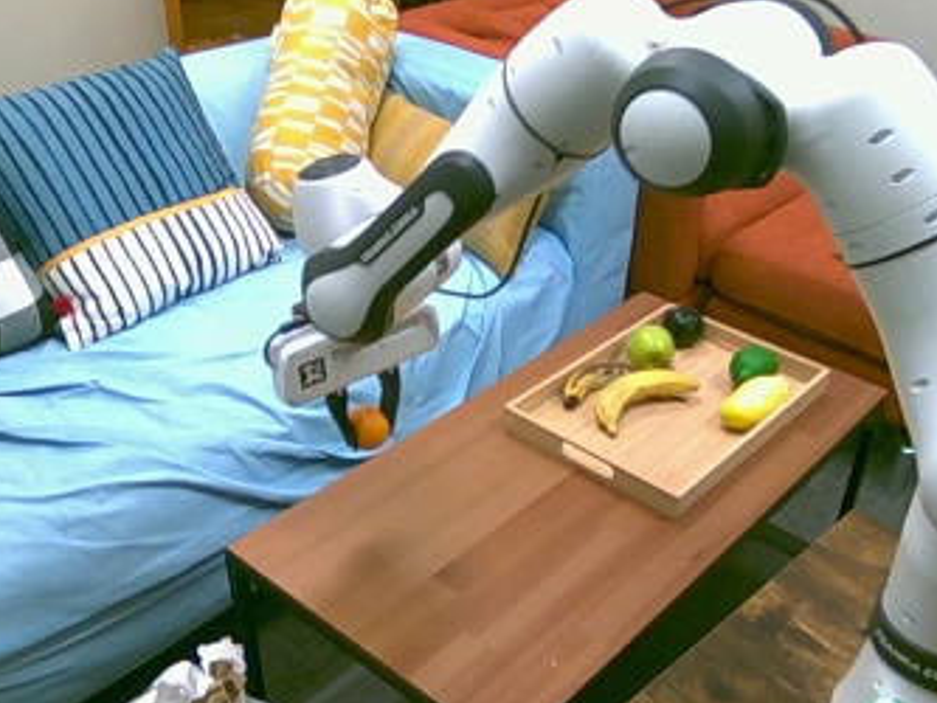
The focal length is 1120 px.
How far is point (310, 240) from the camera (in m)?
1.125
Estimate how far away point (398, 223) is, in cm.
96.6
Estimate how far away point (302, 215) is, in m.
1.114
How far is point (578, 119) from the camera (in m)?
0.880
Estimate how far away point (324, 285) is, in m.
1.030
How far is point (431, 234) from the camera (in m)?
0.958
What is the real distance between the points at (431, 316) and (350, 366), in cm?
10.9
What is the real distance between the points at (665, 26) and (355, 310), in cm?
36.9
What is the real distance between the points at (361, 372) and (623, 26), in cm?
53.2
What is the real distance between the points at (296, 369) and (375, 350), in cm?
9.6
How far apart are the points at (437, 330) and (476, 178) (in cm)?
37.0
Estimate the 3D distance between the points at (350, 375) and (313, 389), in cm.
4.5
